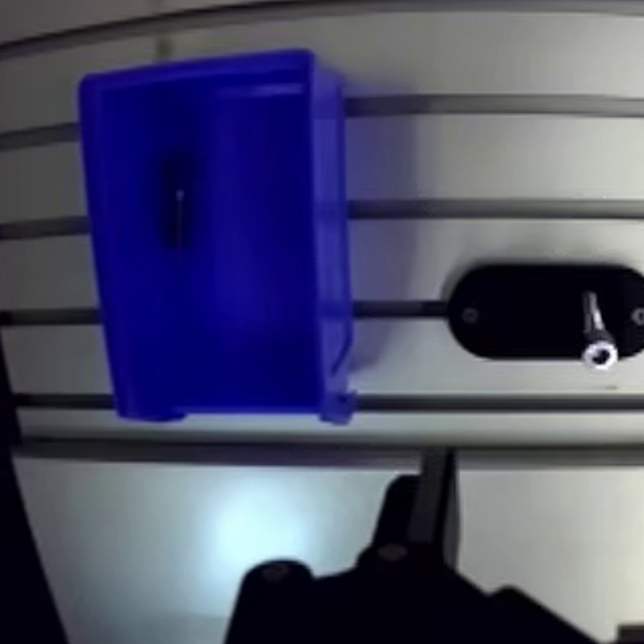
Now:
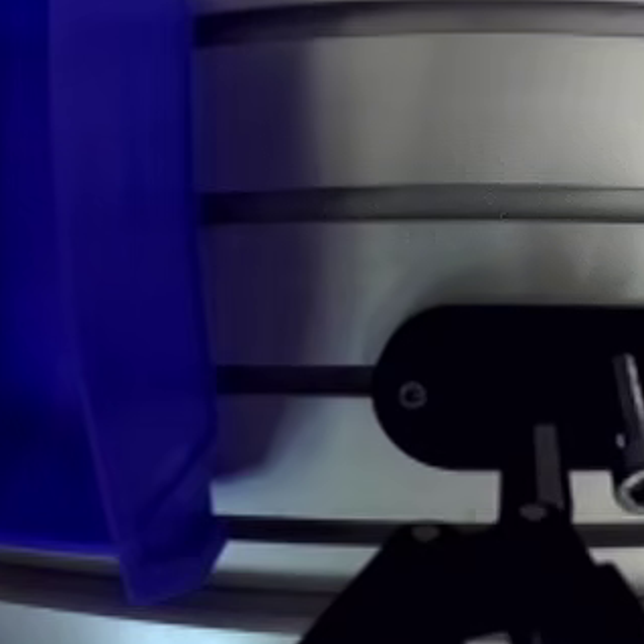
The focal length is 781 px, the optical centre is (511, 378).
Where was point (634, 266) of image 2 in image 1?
[596, 243]
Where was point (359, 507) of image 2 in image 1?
[434, 387]
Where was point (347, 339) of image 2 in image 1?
[432, 285]
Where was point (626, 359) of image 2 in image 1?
[590, 294]
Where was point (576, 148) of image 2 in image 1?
[562, 178]
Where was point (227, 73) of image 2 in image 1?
[363, 132]
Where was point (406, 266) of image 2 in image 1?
[466, 243]
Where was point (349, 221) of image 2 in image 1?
[432, 219]
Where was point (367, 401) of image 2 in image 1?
[444, 320]
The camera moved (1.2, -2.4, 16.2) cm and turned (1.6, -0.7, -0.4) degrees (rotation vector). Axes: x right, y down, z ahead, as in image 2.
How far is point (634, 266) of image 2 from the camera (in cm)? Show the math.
Same point in image 1: (596, 243)
Lens distortion: small
With the camera's turn undone = (596, 243) rotated by (-1.6, 0.7, 0.4) degrees = (606, 266)
Shift in x = 606 - 634 = -28 px
Pixels from centre = 606 - 511 = 95 px
Depth = (focal length * move right - pixels from centre * move ahead) / shift = (781 * 1.2 - 95 * 16.2) / (-28) = (937.2 - 1539) / (-28) = -601.8 / (-28) = 21.5 cm
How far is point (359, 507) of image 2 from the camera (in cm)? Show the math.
Same point in image 1: (434, 387)
Lens distortion: small
With the camera's turn undone = (434, 387) rotated by (-1.6, 0.7, 0.4) degrees = (443, 408)
Shift in y = 408 - 507 = -99 px
Pixels from centre = 408 - 378 = 30 px
Depth = (focal length * move down - pixels from centre * move ahead) / shift = (781 * (-2.4) - 30 * 16.2) / (-99) = (-1874.4 - 486) / (-99) = -2360.4 / (-99) = 23.8 cm
